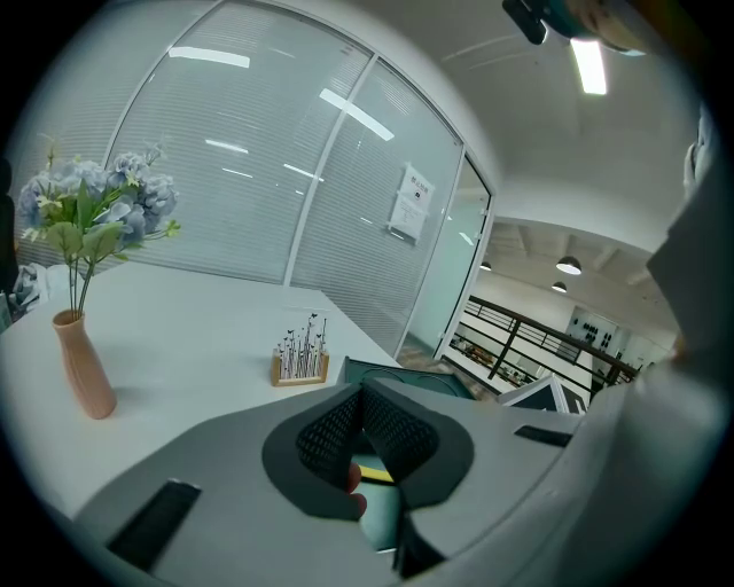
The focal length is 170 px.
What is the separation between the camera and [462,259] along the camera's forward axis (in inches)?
74.66

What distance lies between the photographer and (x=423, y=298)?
173.5 centimetres

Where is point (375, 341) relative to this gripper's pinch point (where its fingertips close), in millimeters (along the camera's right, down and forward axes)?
(60, 345, 1297)

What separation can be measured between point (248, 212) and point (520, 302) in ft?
21.215

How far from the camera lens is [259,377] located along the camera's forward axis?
269 millimetres

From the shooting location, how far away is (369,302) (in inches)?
48.51

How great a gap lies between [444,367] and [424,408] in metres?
2.424

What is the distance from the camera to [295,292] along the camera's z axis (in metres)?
0.798

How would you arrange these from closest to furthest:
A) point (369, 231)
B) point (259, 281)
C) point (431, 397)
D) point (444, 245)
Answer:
point (431, 397) < point (259, 281) < point (369, 231) < point (444, 245)

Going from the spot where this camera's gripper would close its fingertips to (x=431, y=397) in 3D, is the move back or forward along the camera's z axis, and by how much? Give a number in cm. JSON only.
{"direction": "back", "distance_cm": 3.5}

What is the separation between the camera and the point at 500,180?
1772 mm

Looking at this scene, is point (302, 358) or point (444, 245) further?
point (444, 245)

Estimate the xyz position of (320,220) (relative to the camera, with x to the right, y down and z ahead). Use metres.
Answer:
(-0.248, -0.385, 0.862)

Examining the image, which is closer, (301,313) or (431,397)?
(431,397)

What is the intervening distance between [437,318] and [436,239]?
1.009 metres

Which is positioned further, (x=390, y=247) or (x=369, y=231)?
(x=390, y=247)

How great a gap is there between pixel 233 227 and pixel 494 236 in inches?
239.60

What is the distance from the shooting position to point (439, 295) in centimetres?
186.5

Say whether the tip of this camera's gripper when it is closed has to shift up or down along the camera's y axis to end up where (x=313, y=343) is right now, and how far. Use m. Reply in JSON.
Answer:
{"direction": "down", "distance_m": 0.041}

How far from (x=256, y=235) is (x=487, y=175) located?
2.420 meters

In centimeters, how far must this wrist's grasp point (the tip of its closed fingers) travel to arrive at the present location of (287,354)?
23.5

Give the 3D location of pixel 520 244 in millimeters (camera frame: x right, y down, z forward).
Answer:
(4615, -1470, 4143)

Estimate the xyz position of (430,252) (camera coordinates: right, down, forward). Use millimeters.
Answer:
(546, -351, 1428)

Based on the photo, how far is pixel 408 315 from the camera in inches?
60.81

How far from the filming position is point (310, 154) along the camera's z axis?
0.706 metres

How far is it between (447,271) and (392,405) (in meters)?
1.961

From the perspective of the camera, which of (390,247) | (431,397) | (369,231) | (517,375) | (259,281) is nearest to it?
(431,397)
